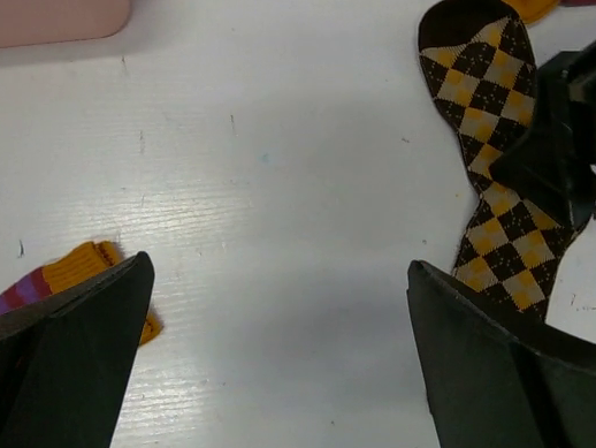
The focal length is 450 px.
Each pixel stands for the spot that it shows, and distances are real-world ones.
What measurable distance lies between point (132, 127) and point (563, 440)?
12.06 inches

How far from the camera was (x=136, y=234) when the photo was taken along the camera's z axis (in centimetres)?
30.7

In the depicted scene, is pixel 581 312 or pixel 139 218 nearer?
pixel 139 218

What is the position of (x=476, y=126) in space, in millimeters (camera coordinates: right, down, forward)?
(130, -71, 324)

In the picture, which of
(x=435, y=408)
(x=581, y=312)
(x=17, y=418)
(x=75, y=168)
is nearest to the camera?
(x=17, y=418)

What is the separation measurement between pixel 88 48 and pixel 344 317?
261mm

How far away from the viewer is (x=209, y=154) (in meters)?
0.315

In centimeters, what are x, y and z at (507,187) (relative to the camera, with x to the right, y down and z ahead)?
(14.9, -2.6, 31.7)

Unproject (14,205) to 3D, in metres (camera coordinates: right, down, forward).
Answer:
(-0.191, -0.012, 0.300)

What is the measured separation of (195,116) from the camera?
315mm

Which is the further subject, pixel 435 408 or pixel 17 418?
pixel 435 408

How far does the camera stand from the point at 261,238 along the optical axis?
1.036 ft

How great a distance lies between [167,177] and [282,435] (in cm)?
19.4

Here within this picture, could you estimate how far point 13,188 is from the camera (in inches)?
11.82

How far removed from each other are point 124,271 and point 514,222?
0.283 meters

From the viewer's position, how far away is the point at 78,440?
102 mm

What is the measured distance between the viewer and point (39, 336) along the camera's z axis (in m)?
0.085

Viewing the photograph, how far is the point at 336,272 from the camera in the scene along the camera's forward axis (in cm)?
32.0

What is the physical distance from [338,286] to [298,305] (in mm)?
32

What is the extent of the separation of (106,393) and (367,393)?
0.237 metres

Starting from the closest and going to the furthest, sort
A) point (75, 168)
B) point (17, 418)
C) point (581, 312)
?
point (17, 418) → point (75, 168) → point (581, 312)

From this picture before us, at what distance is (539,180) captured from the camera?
278mm
